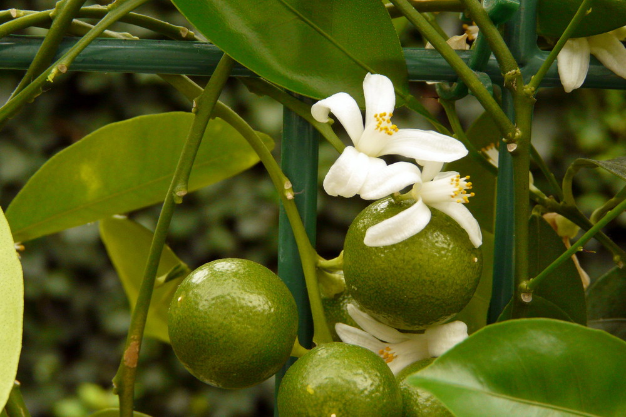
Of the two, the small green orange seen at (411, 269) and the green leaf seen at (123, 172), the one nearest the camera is the small green orange.
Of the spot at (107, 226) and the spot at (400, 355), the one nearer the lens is the spot at (400, 355).
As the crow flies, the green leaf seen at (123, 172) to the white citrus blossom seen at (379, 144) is 9.4 centimeters.
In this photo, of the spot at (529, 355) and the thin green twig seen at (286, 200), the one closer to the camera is the spot at (529, 355).
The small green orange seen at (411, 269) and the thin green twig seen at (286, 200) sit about 3.9 centimeters from each other.
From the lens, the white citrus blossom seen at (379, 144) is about 23.4 centimeters away.
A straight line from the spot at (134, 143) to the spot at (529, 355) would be 13.9 centimeters long.
